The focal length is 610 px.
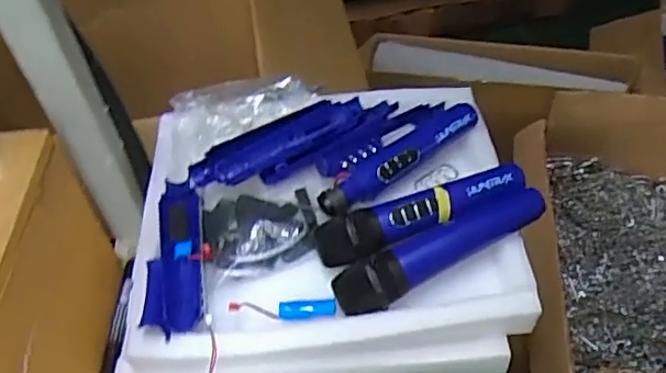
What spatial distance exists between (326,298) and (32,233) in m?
0.252

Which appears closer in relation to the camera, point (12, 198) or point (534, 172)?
point (12, 198)

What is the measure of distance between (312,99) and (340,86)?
760 millimetres

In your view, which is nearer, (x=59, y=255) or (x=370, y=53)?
(x=59, y=255)

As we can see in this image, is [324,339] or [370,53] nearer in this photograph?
[324,339]

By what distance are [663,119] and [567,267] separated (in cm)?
28.0

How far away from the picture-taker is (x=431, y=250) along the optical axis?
0.538 m

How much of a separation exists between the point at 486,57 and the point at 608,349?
72.3cm

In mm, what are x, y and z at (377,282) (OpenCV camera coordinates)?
(37, 81, 513)

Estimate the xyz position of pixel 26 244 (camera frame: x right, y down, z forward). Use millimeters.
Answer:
(-236, 44, 472)

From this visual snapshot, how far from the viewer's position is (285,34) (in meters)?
1.300

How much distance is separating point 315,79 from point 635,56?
715 millimetres

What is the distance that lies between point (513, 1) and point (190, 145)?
179.4 cm

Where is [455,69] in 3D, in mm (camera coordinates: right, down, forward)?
(286, -273, 1429)

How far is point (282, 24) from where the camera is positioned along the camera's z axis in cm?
126.8

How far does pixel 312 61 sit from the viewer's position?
137.6cm

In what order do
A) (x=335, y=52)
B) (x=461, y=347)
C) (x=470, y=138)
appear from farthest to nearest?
(x=335, y=52)
(x=470, y=138)
(x=461, y=347)

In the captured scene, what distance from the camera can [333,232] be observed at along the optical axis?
0.550 metres

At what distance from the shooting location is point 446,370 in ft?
1.814

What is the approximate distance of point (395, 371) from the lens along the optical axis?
1.812ft

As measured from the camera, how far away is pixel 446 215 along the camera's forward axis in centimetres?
55.7

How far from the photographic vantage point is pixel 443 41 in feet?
4.527

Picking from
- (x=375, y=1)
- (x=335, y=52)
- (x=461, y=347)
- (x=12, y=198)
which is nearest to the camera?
(x=12, y=198)
